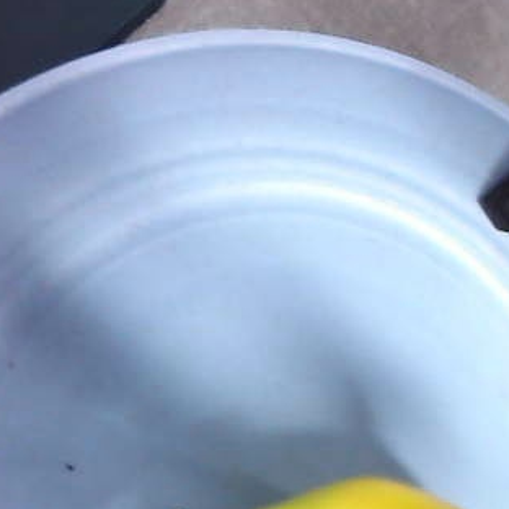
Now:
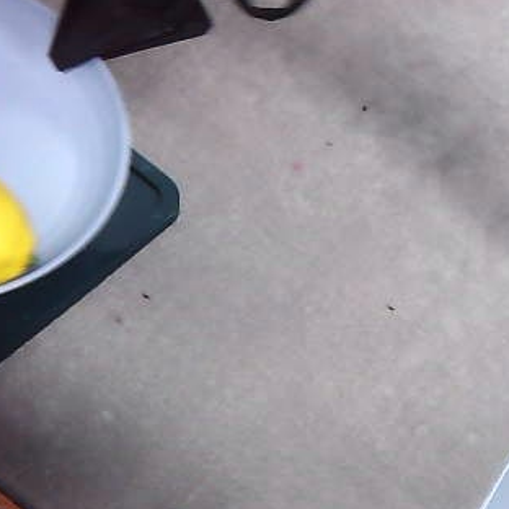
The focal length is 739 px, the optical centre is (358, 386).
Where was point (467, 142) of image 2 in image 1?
out of view
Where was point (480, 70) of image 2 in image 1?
out of view
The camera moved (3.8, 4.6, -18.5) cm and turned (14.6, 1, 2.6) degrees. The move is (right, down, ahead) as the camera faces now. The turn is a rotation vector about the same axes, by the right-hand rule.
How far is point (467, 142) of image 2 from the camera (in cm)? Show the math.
Same point in image 1: out of view, so can't triangulate
Depth by eye: about 62.1 cm
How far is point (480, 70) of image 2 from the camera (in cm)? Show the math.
Same point in image 1: out of view, so can't triangulate
Depth by eye: about 66.3 cm
